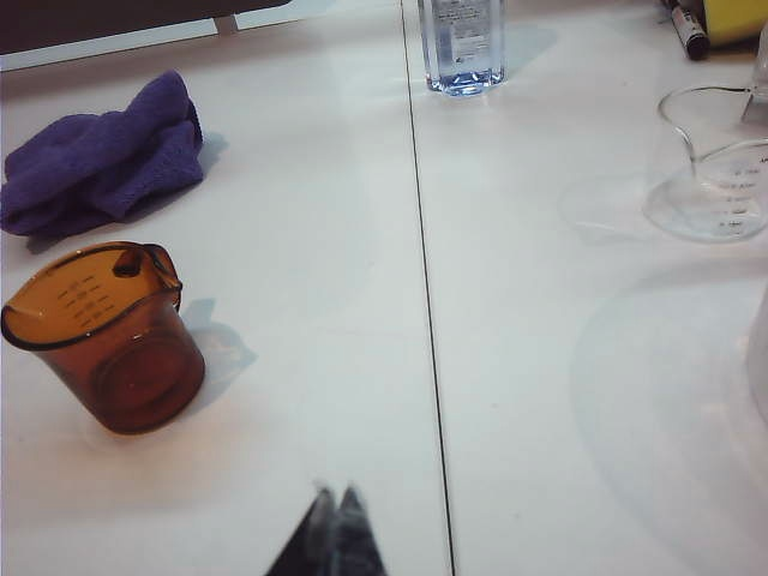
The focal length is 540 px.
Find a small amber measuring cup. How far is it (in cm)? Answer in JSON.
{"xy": [97, 312], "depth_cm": 23.8}
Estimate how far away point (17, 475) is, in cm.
22.6
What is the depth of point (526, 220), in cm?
29.9
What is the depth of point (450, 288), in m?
0.269
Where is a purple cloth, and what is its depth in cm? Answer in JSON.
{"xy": [87, 171], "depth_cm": 33.9}
